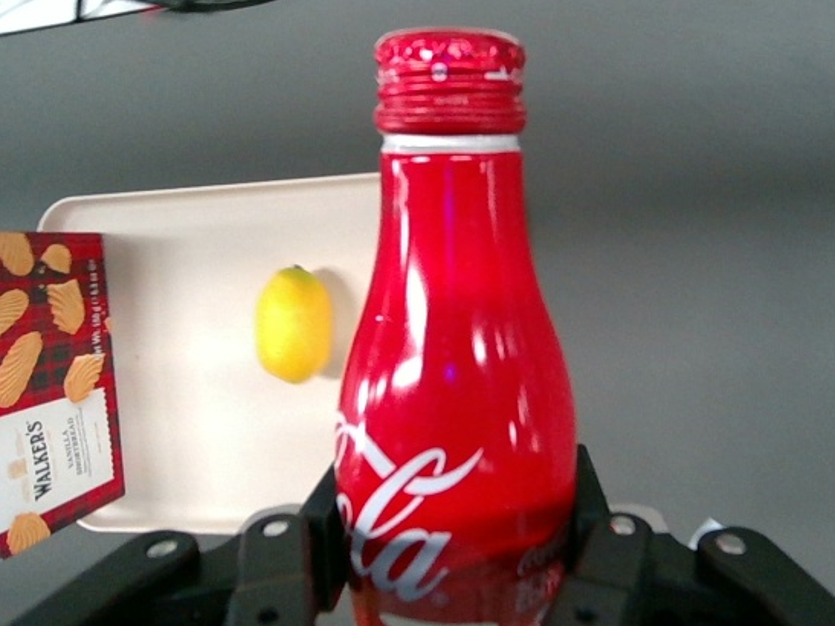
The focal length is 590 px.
Question: Find the distance between the tray and the camera. Answer in centimetres.
Answer: 45.2

Question: How long do you think the lemon is? Answer in centimetres.
Answer: 7.7

Question: Any idea how wide the lemon is? Answer in centimetres.
Answer: 4.9

Question: Work out how far the lemon is from the camera's viewpoint. Answer in centimetres.
Answer: 37.7

